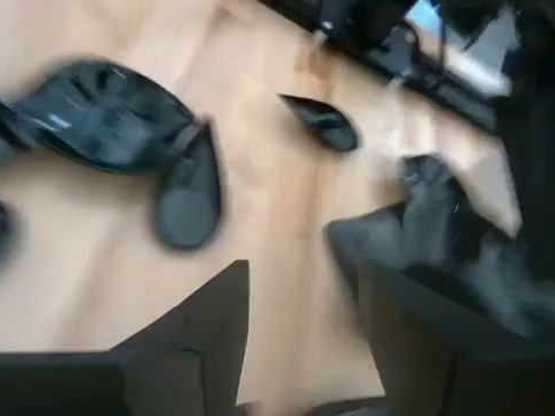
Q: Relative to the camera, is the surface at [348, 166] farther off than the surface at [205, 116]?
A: Yes.
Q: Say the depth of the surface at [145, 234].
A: About 9.0 in.
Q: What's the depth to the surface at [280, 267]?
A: About 10.4 in.
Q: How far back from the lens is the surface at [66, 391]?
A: About 1.4 in.
